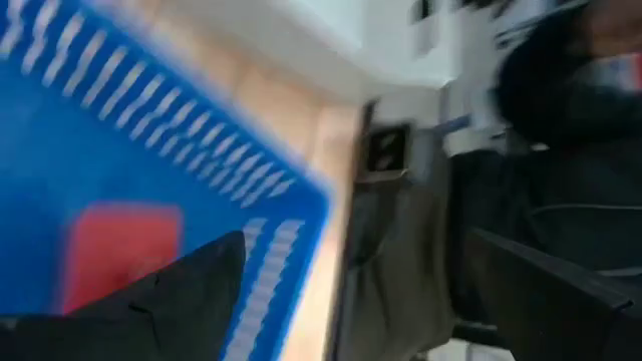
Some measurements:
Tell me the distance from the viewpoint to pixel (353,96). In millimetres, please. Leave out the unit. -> 241
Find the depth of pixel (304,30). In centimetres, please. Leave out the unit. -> 17.3
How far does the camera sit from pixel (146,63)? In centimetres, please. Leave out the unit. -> 11.6
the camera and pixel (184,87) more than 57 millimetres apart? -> Yes
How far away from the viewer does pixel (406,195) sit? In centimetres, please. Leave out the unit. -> 24.2
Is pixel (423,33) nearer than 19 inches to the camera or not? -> Yes
